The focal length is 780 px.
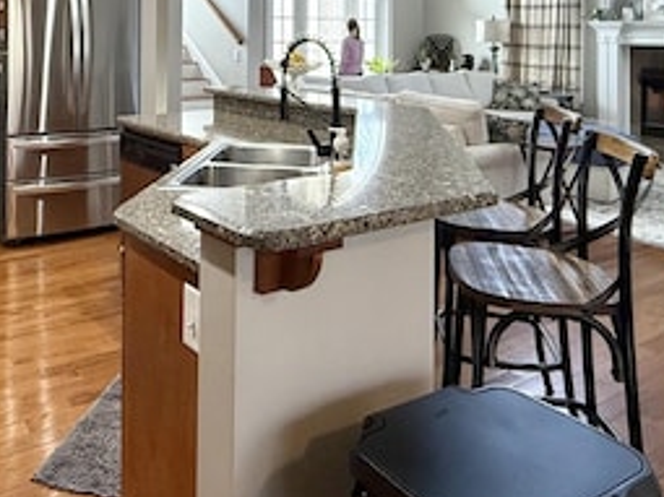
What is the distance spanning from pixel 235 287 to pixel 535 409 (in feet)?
1.85

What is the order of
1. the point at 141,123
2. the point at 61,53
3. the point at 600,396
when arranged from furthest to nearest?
1. the point at 61,53
2. the point at 141,123
3. the point at 600,396

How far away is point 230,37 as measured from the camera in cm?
963

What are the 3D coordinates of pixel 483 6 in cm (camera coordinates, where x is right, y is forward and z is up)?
(205, 1112, 342)

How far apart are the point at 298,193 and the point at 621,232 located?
104 cm

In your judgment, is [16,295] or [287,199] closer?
[287,199]

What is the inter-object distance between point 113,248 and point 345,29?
6.97m

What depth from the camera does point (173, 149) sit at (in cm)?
362

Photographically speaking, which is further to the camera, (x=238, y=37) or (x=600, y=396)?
(x=238, y=37)

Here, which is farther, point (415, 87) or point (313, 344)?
point (415, 87)

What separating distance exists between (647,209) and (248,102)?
3953 mm

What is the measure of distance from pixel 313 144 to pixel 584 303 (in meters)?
1.11

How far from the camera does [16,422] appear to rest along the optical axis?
2646 millimetres

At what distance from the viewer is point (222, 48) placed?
31.8 feet

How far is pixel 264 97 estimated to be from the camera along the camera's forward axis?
388cm

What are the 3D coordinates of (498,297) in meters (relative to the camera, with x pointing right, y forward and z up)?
(0.40, 2.08, -0.11)

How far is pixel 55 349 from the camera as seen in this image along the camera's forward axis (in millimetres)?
3277

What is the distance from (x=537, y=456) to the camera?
4.23ft

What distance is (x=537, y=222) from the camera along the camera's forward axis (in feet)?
9.04

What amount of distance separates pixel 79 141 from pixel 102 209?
0.52 metres

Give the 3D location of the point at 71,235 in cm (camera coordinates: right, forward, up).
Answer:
(-179, 516, 9)

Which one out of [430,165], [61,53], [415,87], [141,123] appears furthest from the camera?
[415,87]

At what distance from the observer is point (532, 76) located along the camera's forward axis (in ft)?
34.4
